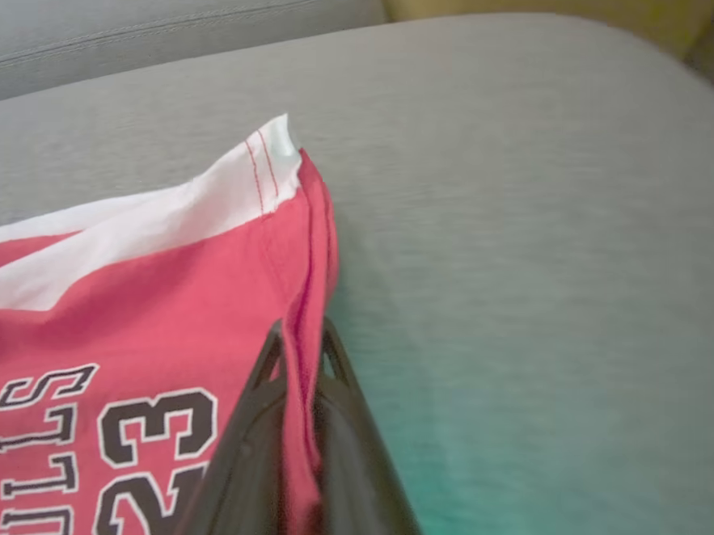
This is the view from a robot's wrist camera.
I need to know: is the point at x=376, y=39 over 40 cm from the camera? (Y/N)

N

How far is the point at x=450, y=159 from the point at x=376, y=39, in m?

Around 0.12 m, point to point.

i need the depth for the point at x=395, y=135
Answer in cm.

It's roughly 20 cm from the lens.

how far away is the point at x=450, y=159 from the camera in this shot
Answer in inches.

Looks like 7 in.

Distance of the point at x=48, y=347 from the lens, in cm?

Somewhere near 12 cm.

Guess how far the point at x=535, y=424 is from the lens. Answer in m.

Close to 0.12 m.

